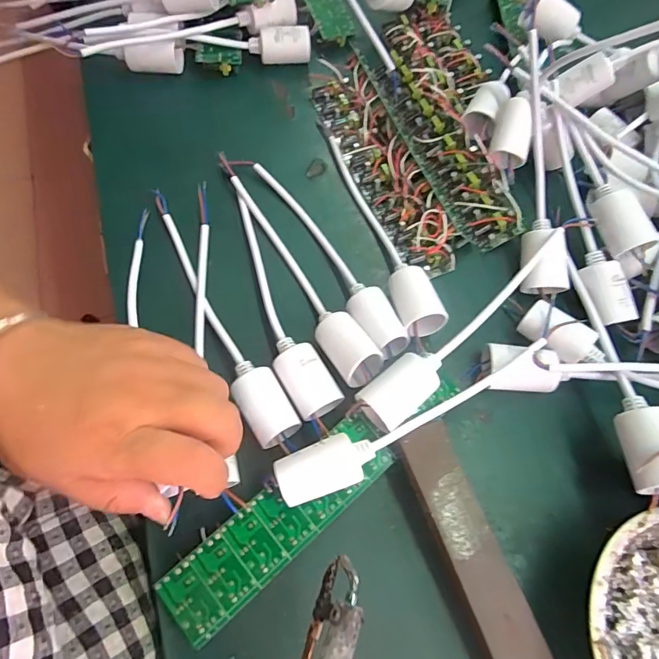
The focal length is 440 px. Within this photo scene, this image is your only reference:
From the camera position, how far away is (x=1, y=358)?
0.20m

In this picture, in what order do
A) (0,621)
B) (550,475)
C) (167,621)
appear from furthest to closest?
(550,475) → (167,621) → (0,621)

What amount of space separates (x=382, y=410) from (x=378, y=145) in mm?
221

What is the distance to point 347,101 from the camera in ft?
1.21

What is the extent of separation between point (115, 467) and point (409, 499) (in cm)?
16.5

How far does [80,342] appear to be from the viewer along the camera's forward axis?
0.21m

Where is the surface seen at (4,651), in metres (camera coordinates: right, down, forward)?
(-0.117, 0.116, 0.157)

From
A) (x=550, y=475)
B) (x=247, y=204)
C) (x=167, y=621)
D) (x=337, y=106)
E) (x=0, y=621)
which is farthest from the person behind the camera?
(x=337, y=106)

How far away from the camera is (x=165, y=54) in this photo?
371mm

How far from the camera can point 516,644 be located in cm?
22.6

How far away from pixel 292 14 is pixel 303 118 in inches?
3.99

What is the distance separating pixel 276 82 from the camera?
1.303 feet

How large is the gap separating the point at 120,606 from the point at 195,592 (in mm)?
42

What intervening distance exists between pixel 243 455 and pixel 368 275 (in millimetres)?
155

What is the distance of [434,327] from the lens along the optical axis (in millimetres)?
293

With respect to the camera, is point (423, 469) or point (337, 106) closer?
point (423, 469)

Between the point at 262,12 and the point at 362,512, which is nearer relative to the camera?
the point at 362,512

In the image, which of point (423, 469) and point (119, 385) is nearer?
point (119, 385)

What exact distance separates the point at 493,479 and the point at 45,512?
263mm

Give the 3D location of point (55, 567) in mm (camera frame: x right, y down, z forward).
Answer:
(-145, 126, 231)

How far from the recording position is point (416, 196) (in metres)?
0.33

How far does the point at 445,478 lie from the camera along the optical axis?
249mm

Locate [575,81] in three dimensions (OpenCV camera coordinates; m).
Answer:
(0.193, -0.195, 0.343)
